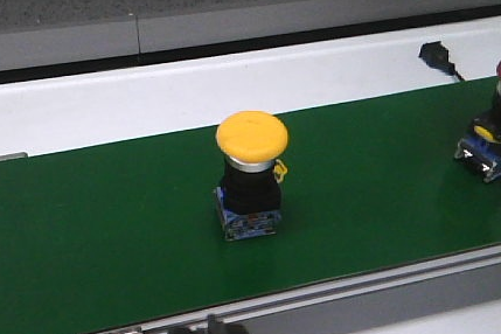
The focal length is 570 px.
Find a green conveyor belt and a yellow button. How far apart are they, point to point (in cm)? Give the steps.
Green conveyor belt: pixel (32, 251), depth ≈ 35.1 cm
Yellow button: pixel (252, 136), depth ≈ 30.5 cm
Offset across the image ≈ 14.5 cm
Depth offset = 35.1 − 30.5 = 4.6 cm
Distance = √(offset across the image² + depth offset²) = √(14.5² + 4.6²) = 15.2 cm
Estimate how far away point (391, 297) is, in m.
0.375
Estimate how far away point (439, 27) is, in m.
0.628
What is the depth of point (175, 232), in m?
0.360
